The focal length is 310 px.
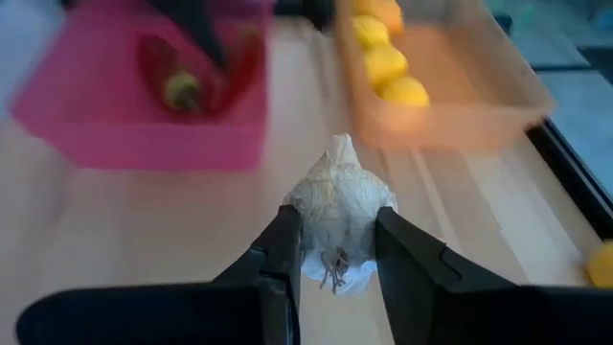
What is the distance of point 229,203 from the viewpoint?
27.0cm

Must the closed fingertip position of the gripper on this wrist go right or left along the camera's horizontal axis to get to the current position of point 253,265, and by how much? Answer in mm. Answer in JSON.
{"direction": "left", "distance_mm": 22}

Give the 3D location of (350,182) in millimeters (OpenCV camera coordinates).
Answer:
(14, 3, 98)

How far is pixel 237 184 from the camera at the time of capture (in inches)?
11.10

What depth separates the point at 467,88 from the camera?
15.52 inches

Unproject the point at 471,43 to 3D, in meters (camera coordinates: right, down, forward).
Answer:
(0.223, -0.174, 0.418)

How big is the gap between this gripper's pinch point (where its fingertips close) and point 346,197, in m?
0.017

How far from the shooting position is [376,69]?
13.15 inches

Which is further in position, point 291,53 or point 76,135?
point 291,53

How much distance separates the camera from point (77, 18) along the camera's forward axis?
282 mm

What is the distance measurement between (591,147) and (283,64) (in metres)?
1.921

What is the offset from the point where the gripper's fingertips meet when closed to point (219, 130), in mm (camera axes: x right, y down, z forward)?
(-77, -50, 129)

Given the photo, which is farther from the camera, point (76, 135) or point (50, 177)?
point (50, 177)

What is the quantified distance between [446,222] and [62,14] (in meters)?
0.487

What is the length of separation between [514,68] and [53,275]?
1.561 ft

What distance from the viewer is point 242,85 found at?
33.8 cm

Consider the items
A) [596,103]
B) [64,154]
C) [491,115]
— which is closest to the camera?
[64,154]

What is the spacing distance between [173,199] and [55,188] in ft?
0.322

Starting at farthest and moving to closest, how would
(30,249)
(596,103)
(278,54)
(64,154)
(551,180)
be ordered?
(596,103) → (278,54) → (551,180) → (64,154) → (30,249)

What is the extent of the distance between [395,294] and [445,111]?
24.0 cm

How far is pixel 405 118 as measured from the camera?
285 mm

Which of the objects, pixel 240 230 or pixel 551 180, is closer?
pixel 240 230

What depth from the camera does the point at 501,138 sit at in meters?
0.330

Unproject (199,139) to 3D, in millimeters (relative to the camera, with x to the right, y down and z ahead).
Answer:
(-84, -26, 247)

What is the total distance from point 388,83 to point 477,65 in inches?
6.47

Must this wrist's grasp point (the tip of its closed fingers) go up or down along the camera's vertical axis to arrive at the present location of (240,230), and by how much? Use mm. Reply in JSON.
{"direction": "down", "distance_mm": 29}

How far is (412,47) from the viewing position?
0.433 m
